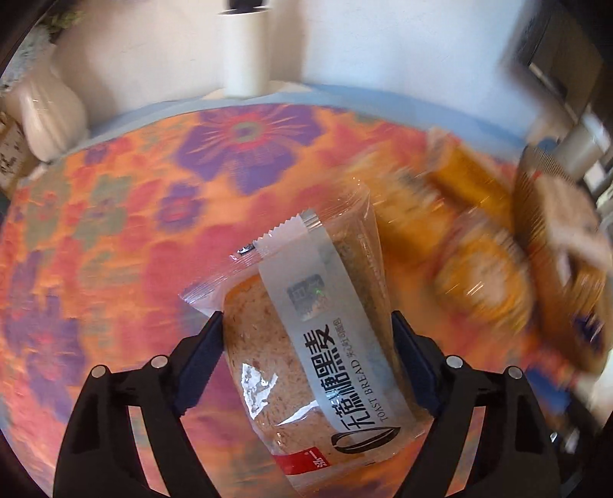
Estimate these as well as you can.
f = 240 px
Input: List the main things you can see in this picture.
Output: A packaged bread loaf, black gripper fingers, a floral tablecloth, a white vase, a white cylinder, a basket and other wrapped items.
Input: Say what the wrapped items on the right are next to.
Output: A brown basket
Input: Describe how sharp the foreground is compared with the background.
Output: The item between the gripper fingers is fairly sharp, while the background is blurry.
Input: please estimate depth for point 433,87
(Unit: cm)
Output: 26.0 cm
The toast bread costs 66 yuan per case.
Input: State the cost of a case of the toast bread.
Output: 66 yuan
